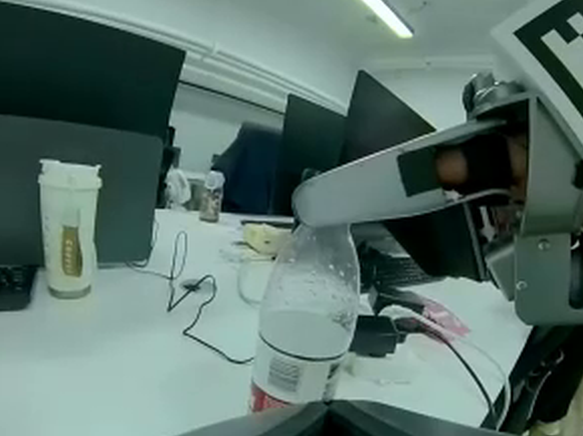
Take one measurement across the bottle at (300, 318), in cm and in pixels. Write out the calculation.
Actual span ≈ 6.0 cm
Opposite edges: (261, 313), (355, 325)
Apparent span = √((355 − 261)² + (325 − 313)²) = 95 px
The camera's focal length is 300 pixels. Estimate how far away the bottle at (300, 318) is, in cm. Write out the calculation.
Depth = focal length × actual span ÷ apparent span = 300 × 6.0 ÷ 95 = 18.9 cm
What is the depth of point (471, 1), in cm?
255.3
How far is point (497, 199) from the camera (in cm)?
13.1
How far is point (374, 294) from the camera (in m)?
0.51
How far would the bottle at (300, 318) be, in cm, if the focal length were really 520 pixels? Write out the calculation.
Depth = focal length × actual span ÷ apparent span = 520 × 6.0 ÷ 95 = 32.8 cm
